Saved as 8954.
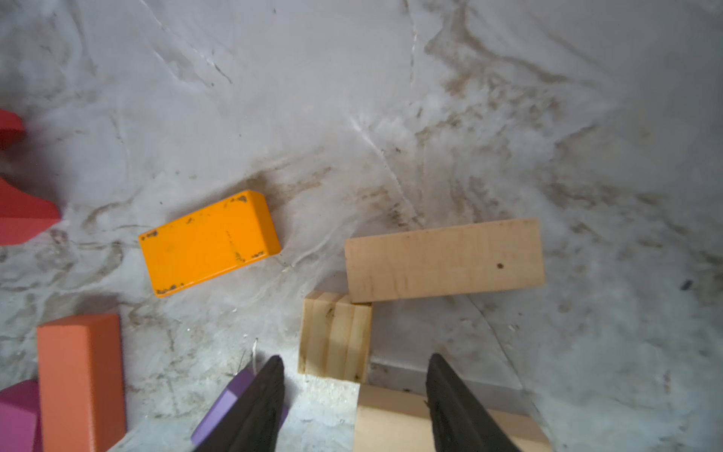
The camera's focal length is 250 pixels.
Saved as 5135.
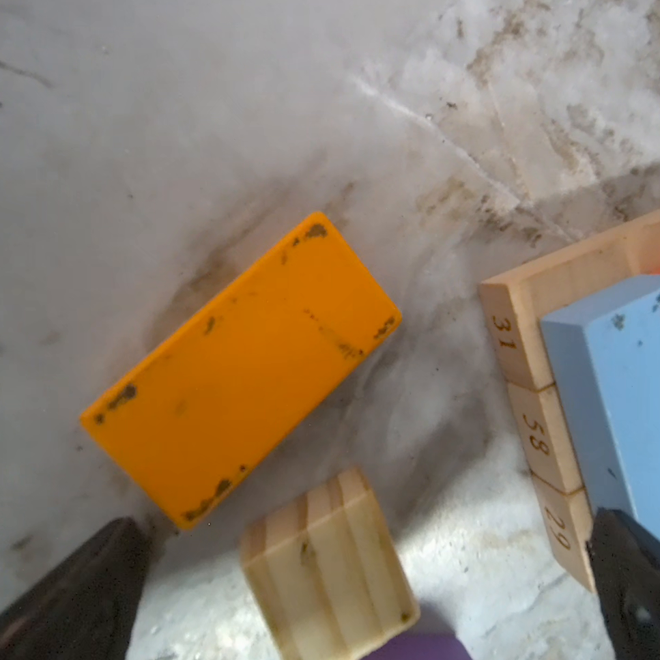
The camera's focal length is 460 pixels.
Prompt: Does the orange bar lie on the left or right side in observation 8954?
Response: left

